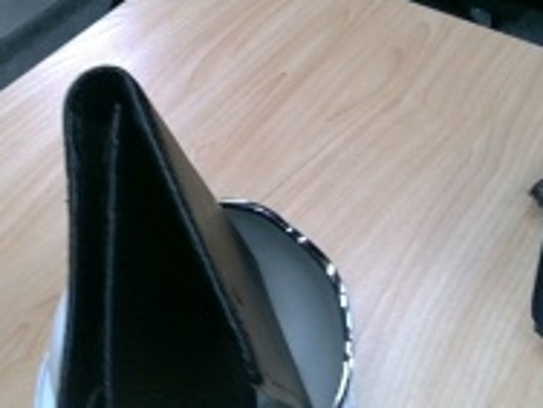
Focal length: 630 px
For my depth test, please say which of the point at (238, 96) and the white round bowl at (301, 308) is the farther object.
Answer:
the point at (238, 96)
Which is farther out, the point at (417, 328) or the point at (518, 134)?
Answer:
the point at (518, 134)
From where the camera is, is the point at (400, 47) the more distant one compared to the point at (501, 224)? (Y/N)
Answer:
Y
What's the camera's distance to the point at (498, 357)?
Answer:
about 0.359 m
Range to the point at (229, 131)?
Answer:
about 0.461 m
